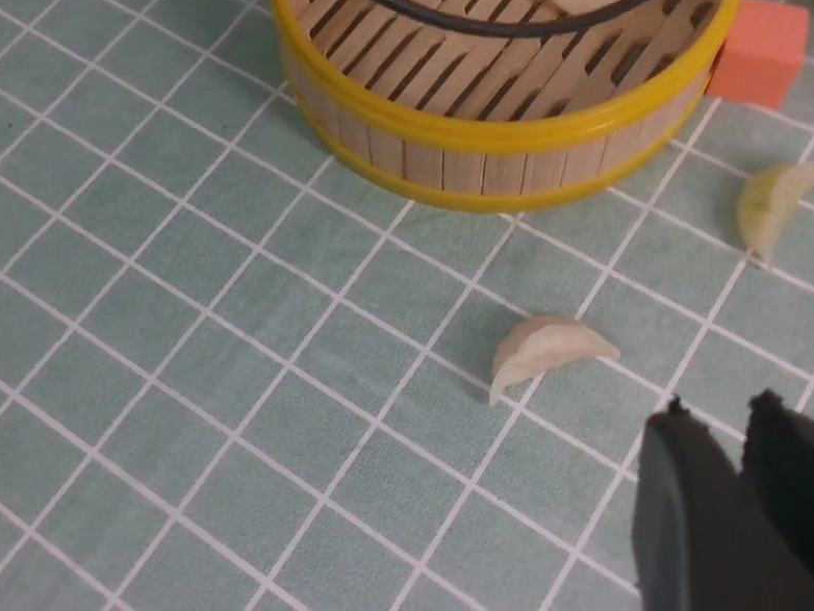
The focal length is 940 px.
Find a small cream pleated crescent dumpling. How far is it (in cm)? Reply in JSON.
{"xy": [549, 341], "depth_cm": 39.8}
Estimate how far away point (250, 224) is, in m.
0.47
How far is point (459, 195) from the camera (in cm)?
44.5
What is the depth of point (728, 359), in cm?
41.3
